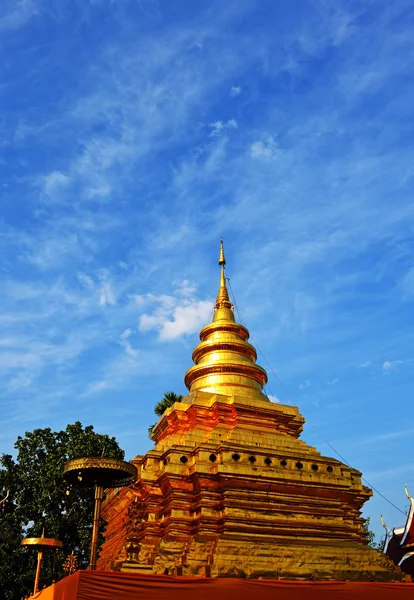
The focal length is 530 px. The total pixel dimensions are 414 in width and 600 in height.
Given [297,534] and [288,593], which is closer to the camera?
[288,593]

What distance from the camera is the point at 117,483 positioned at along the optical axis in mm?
14258

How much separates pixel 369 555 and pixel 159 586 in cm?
782

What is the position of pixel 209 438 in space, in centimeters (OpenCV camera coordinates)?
(8, 460, 1772)

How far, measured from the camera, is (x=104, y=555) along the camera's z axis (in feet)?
65.8

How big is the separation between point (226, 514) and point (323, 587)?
399 centimetres

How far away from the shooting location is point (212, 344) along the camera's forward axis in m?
23.1

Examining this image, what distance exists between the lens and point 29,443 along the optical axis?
89.9 feet

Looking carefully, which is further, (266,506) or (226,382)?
(226,382)

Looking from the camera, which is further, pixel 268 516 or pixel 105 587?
pixel 268 516

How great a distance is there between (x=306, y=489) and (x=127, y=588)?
7.70m

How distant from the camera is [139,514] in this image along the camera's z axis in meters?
16.5

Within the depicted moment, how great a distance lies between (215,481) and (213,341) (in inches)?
322

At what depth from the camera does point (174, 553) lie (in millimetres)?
14805

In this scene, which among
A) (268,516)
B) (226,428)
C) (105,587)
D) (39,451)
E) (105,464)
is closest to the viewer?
(105,587)

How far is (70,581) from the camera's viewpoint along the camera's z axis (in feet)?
35.4

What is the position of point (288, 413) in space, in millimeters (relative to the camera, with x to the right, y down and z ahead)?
(3098, 4315, 20281)

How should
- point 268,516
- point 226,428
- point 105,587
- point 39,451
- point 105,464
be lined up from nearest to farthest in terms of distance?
point 105,587, point 105,464, point 268,516, point 226,428, point 39,451

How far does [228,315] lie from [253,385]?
15.5 ft

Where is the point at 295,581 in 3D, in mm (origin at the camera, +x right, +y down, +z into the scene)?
(1979, 6295, 11930)

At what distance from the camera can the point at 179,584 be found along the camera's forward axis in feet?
36.3

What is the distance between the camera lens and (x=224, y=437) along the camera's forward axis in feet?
58.7

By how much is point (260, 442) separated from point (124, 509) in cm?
570
